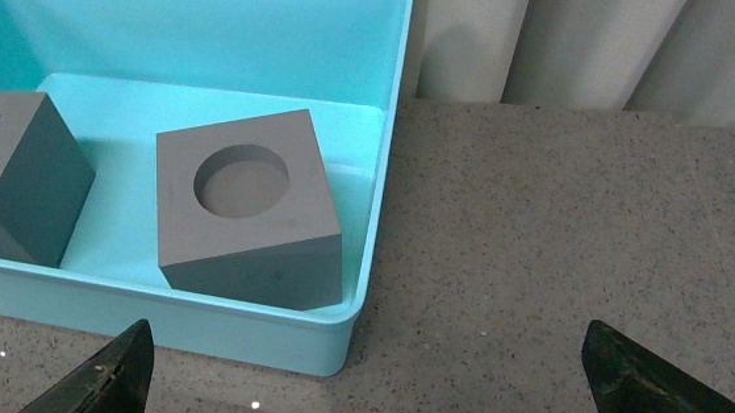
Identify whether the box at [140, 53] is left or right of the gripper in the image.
left
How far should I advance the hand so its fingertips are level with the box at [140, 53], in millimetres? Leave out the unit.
353
